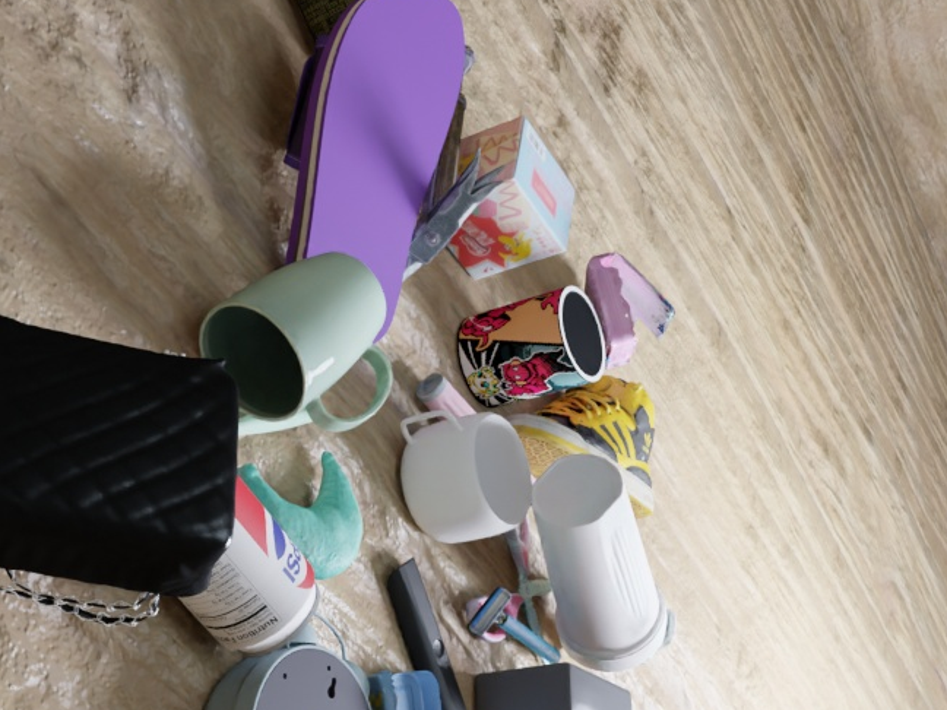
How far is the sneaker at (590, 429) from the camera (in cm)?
119.7
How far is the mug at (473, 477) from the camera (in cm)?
101.6
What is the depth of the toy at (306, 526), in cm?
87.7
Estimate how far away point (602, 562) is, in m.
1.037
